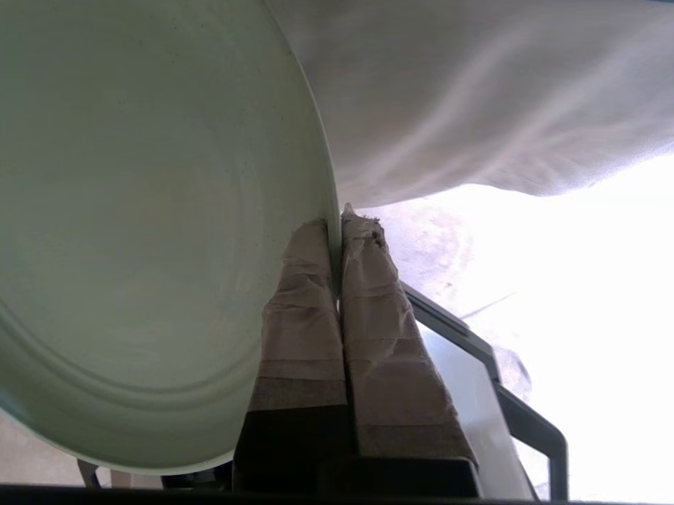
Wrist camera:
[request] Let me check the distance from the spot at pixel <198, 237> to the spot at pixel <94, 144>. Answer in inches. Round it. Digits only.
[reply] 2
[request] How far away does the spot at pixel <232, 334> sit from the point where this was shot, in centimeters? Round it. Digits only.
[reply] 18
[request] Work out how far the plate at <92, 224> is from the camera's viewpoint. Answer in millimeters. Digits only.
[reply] 185
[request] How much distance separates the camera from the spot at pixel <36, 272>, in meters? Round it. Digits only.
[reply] 0.19
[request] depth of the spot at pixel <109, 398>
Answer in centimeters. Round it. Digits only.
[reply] 19
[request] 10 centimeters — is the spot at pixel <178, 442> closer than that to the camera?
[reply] no
